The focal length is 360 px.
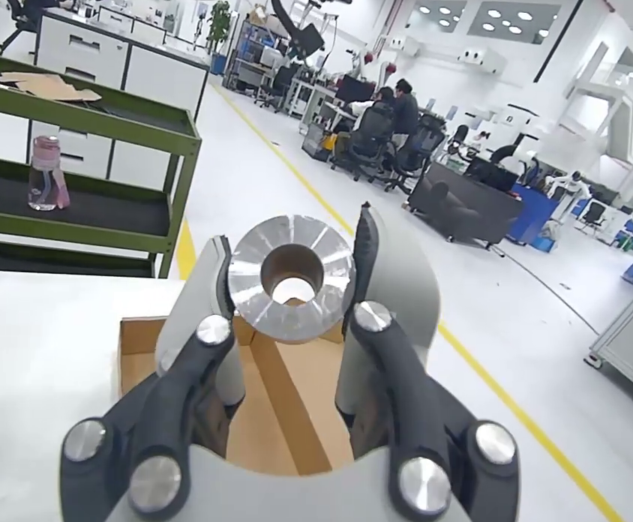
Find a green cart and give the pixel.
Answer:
(25,157)

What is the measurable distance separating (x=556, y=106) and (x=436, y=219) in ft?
8.80

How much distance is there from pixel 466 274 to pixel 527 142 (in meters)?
1.26

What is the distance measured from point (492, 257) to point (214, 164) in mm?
2537

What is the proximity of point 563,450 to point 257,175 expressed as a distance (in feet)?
8.42

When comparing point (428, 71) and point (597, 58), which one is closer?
point (597, 58)

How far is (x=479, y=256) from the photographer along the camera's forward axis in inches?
123.28

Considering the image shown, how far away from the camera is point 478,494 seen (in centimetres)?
6.5

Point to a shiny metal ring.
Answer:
(292, 287)

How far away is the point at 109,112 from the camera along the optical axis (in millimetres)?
956

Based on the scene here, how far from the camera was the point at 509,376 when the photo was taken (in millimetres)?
1789

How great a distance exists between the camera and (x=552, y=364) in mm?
2032

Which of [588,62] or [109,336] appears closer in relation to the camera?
[109,336]

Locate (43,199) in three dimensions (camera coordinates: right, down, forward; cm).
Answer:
(-79.7, -17.7, 98.4)

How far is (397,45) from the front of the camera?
17.784 feet

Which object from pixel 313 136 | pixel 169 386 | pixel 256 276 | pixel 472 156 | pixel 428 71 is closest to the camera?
pixel 169 386

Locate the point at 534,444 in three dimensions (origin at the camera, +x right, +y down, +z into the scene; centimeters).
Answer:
(87.9, 74.6, 146.0)

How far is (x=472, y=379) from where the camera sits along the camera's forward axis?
1.67 m

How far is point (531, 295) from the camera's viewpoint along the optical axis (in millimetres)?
2769
